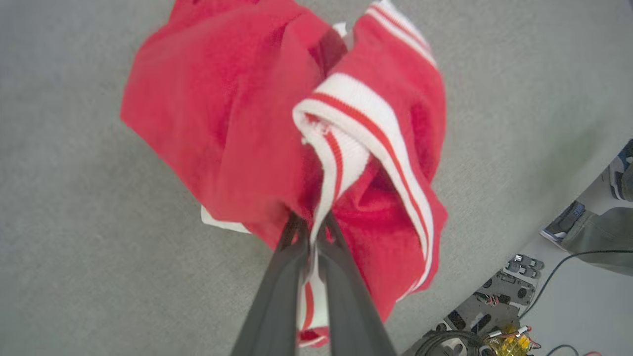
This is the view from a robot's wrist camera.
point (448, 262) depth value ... 26.3 cm
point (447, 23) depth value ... 22.9 cm
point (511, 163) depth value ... 26.2 cm
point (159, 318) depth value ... 19.8 cm
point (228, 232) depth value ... 20.2 cm
